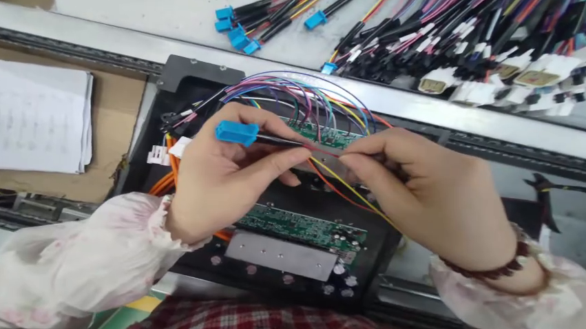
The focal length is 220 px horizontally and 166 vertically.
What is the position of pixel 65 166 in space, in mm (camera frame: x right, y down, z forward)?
(-376, 4, 299)

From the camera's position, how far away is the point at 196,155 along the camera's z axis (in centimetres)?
12.3

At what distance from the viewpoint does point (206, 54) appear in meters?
0.237

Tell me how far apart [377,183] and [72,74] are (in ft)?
1.545

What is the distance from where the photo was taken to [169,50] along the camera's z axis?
23.0 centimetres

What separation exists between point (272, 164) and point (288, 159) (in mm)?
12

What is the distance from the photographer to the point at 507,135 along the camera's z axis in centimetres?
28.2

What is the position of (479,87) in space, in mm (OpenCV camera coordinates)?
(188, -105, 262)

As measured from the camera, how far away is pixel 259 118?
128mm

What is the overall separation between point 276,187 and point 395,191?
0.423 ft

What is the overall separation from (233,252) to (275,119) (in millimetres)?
182

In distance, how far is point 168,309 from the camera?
204 millimetres

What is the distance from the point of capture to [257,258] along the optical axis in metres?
0.216

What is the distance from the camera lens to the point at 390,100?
0.262 metres

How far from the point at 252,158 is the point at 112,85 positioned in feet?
1.154

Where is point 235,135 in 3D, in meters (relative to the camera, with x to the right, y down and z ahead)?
(-0.033, -0.022, 0.117)

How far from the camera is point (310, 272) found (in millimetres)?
222
